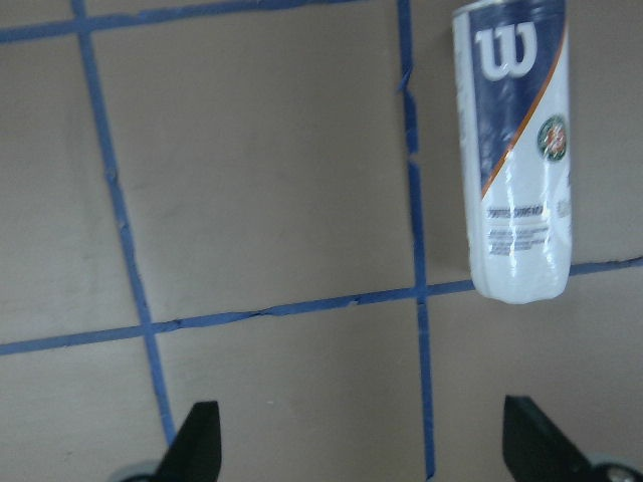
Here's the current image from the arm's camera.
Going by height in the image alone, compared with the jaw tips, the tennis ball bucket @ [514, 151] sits higher.
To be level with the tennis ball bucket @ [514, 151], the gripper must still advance 168 mm.
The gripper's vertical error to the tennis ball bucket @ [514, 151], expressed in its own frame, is 105 mm up.
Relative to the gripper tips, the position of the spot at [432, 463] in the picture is lower.
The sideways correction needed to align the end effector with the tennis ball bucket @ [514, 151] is 118 mm right.
